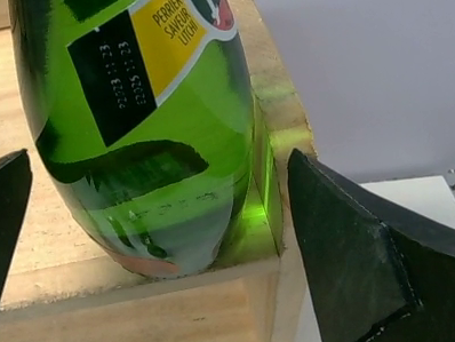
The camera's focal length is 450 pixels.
<question>Determine the left-right offset of the green Perrier bottle from the fingertips.</question>
<answer>left 0.3 cm</answer>
